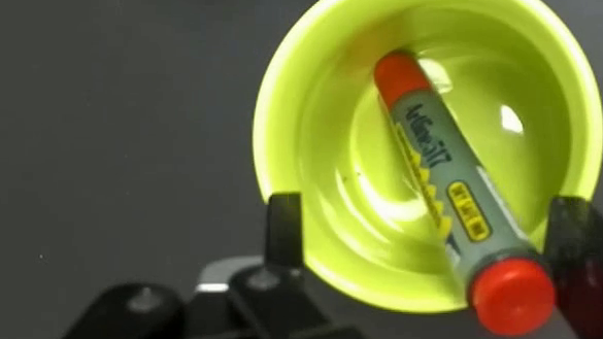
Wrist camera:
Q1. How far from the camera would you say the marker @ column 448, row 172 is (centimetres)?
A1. 19.1

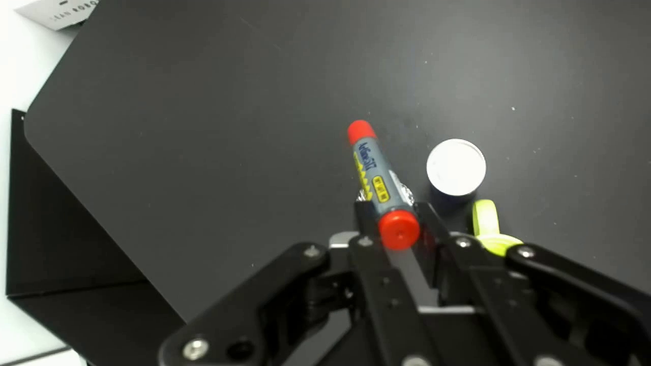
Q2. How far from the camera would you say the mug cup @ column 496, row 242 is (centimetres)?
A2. 34.5

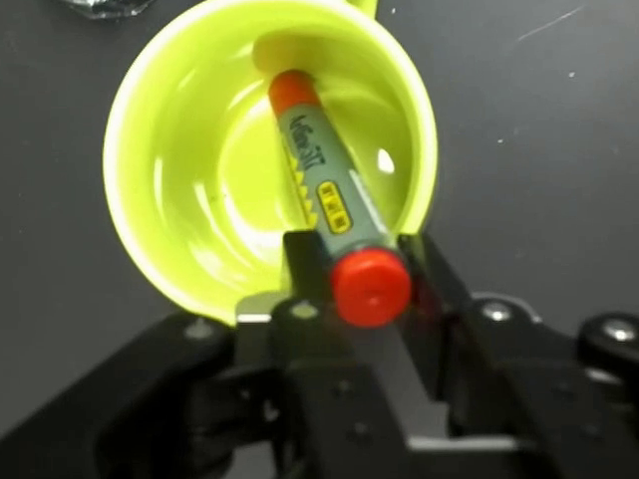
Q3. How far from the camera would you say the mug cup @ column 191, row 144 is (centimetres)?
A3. 21.5

